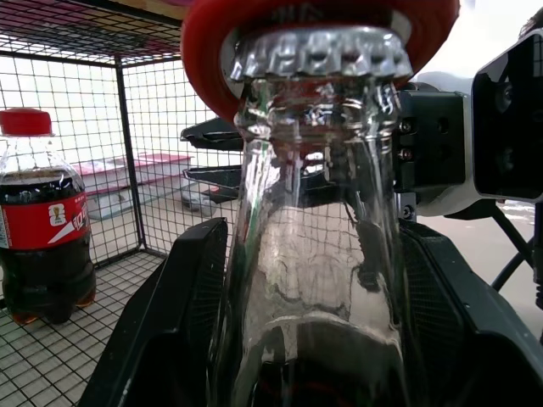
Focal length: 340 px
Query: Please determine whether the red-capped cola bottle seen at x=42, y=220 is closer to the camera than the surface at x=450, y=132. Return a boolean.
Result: False
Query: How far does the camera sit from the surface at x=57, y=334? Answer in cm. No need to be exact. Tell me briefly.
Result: 24 cm or so.
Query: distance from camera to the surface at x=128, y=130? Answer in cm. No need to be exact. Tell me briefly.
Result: The depth is 36 cm.
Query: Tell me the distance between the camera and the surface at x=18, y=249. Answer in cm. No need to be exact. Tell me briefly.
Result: Close to 22 cm.
